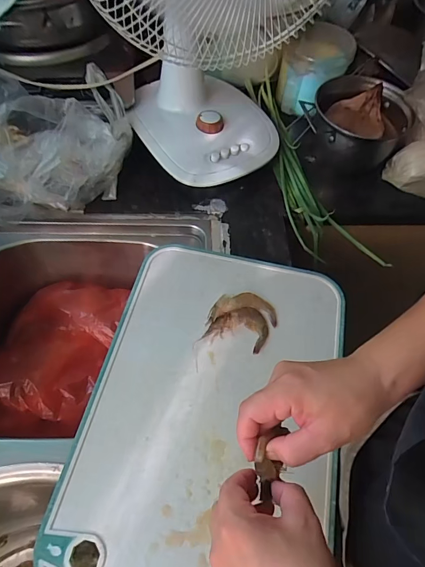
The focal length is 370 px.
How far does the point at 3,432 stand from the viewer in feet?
1.571

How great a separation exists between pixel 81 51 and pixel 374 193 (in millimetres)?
530

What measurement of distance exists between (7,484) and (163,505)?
169 millimetres

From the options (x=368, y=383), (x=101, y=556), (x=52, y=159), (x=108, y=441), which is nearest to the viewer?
(x=368, y=383)

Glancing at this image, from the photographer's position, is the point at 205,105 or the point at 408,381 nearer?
the point at 408,381

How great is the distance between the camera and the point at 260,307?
481mm

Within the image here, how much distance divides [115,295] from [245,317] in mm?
233

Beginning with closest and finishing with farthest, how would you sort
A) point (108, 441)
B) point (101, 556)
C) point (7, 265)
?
point (101, 556), point (108, 441), point (7, 265)

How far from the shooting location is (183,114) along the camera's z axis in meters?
0.605

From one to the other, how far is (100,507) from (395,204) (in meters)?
0.602

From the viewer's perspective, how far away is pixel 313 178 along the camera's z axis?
65.6 cm

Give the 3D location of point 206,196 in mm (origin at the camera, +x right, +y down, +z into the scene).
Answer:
(-10, -134, 587)

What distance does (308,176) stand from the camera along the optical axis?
0.661 metres

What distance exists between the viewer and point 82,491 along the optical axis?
357mm

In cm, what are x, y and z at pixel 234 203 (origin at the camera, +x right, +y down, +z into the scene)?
(3.3, -12.4, 59.0)

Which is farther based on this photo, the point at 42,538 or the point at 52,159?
the point at 52,159

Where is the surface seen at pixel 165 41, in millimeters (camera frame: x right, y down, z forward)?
(-53, -271, 434)

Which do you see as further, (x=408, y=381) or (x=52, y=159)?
(x=52, y=159)

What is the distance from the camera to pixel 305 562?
22.1 cm

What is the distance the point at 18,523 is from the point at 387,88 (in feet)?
2.656

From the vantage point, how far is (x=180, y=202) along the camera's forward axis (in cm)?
58.2

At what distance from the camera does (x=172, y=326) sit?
1.531 feet

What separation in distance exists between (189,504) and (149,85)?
2.031 ft
